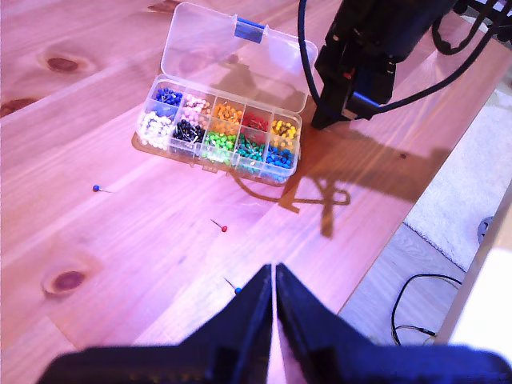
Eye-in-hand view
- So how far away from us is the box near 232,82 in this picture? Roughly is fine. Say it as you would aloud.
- thirty-four centimetres
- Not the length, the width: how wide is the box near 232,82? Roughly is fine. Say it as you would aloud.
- thirteen centimetres
